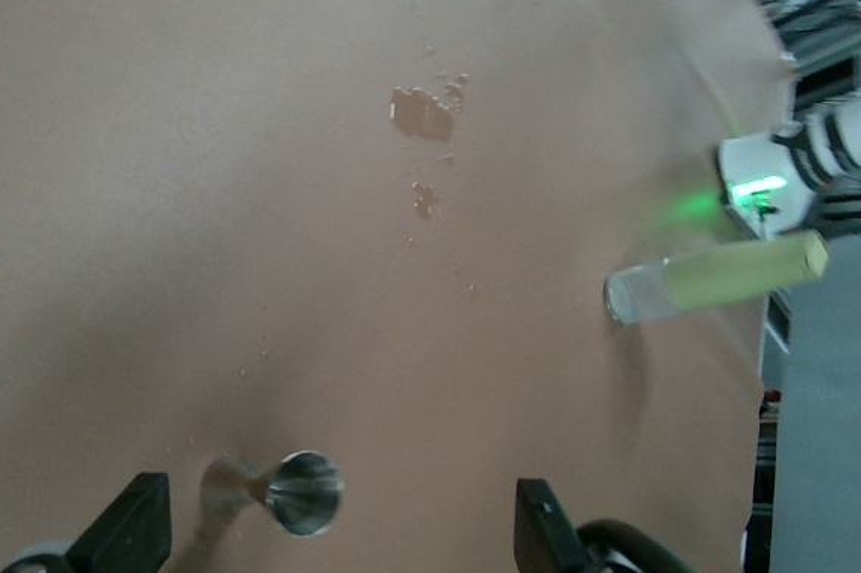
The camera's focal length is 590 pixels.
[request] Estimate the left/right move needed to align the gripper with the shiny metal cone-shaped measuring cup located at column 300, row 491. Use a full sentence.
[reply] The lateral offset of the shiny metal cone-shaped measuring cup located at column 300, row 491 from the gripper fingertips is 1.4 in to the left.
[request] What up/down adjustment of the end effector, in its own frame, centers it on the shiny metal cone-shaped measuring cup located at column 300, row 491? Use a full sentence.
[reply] The up/down move of the end effector in its own frame that lines it up with the shiny metal cone-shaped measuring cup located at column 300, row 491 is 2.9 in down.
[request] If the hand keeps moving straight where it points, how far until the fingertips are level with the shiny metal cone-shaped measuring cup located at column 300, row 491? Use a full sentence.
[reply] Counting only the direction the gripper points, the shiny metal cone-shaped measuring cup located at column 300, row 491 is ahead of the jaw tips by 6.7 in.
